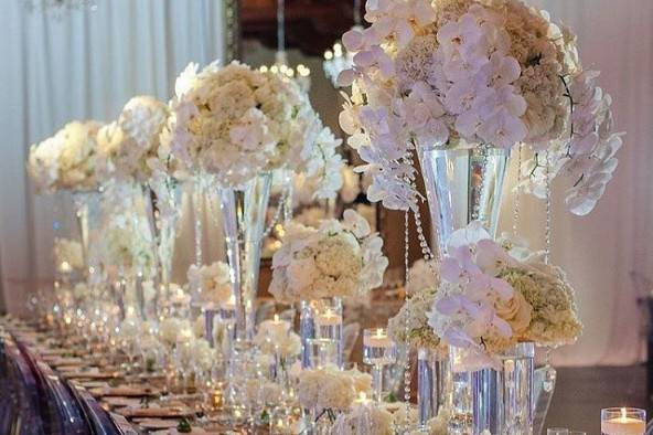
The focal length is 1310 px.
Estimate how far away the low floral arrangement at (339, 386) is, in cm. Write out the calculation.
Edges: (297, 388), (371, 388)
Real span ≈ 17.8 cm
Apparent span = 371 - 297 = 74 px
Depth = focal length * real span / apparent span = 1310 * 17.8 / 74 = 315.1 cm
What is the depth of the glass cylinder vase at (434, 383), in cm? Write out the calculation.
Edges: (427, 348), (425, 427)
Real span ≈ 17.3 cm
Apparent span = sqrt((427 - 425)^2 + (427 - 348)^2) = 79 px
Depth = focal length * real span / apparent span = 1310 * 17.3 / 79 = 286.9 cm
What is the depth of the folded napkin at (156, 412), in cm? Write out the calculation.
Edges: (120, 413), (195, 411)
Real span ≈ 25.1 cm
Apparent span = sqrt((195 - 120)^2 + (413 - 411)^2) = 75 px
Depth = focal length * real span / apparent span = 1310 * 25.1 / 75 = 438.4 cm
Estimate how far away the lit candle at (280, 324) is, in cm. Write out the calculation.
Edges: (274, 314), (288, 332)
Real span ≈ 7.5 cm
Apparent span = sqrt((288 - 274)^2 + (332 - 314)^2) = 23 px
Depth = focal length * real span / apparent span = 1310 * 7.5 / 23 = 427.2 cm
